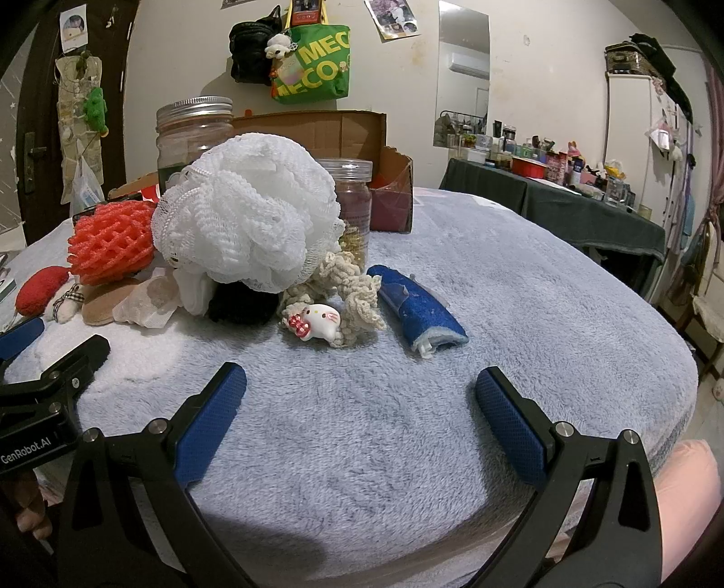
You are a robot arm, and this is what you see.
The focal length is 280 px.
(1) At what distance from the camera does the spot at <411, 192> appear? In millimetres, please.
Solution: approximately 244 millimetres
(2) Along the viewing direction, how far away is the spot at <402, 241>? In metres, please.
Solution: approximately 0.249 metres
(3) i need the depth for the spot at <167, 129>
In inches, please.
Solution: approximately 4.8 inches
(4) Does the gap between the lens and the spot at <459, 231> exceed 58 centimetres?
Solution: no
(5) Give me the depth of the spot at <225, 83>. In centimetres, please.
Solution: approximately 97.8 centimetres
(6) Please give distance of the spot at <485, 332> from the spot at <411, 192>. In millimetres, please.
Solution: approximately 155 millimetres
